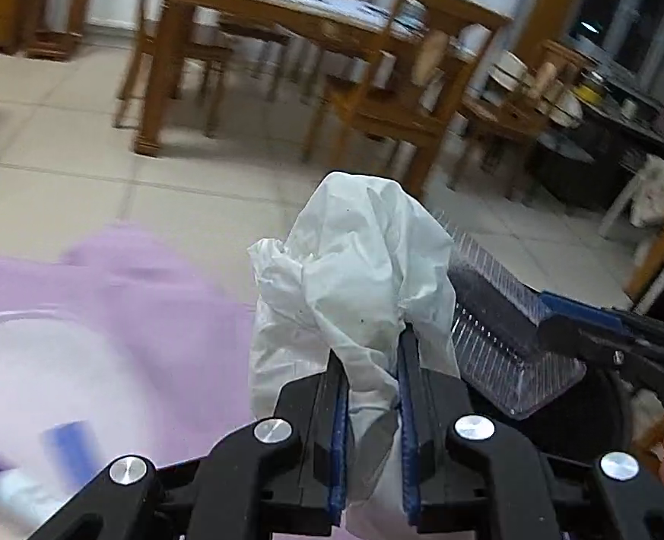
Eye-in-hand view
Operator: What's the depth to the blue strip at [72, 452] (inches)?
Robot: 8.9 inches
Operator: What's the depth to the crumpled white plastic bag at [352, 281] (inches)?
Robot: 4.5 inches
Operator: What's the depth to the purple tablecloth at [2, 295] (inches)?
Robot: 10.8 inches
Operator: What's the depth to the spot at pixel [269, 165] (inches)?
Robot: 83.5 inches
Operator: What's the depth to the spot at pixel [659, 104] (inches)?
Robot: 150.4 inches
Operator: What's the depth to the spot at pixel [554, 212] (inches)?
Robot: 113.6 inches
